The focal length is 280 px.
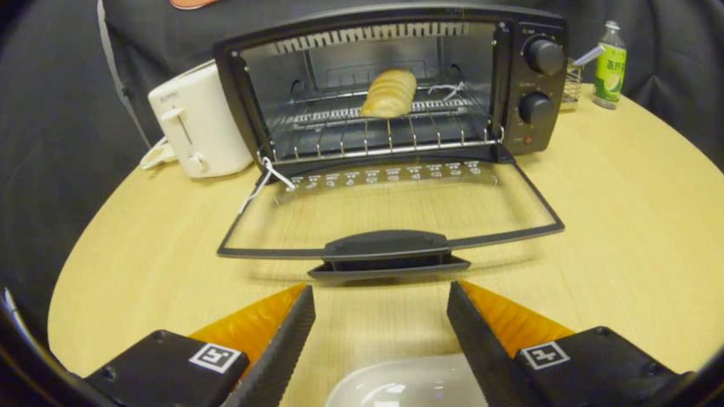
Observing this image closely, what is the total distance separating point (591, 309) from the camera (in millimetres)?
143

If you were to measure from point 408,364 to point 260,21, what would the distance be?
0.71 metres

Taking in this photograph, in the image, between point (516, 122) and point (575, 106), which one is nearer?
point (516, 122)

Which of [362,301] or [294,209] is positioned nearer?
[362,301]

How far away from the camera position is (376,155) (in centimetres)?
28.0

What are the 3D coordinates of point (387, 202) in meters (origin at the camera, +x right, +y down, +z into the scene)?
(0.025, -0.001, 0.274)

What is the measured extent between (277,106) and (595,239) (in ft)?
1.19

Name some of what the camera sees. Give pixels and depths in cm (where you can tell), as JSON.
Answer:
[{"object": "toaster oven", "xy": [392, 86]}, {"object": "loose white tie", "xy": [285, 180]}, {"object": "door handle", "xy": [387, 245], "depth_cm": 17.5}, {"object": "white toaster", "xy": [198, 120], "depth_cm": 27.0}]

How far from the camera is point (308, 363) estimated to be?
0.514 ft

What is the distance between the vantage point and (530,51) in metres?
0.18

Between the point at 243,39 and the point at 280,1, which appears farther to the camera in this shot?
the point at 280,1

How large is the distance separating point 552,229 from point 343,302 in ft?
0.53

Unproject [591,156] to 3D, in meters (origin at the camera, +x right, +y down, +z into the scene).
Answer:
(0.301, -0.066, 0.275)

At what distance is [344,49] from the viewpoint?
365mm

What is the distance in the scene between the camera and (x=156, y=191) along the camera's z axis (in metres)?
0.36

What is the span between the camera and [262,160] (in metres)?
0.27

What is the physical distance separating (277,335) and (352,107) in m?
0.32

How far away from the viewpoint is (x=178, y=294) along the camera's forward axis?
0.21m
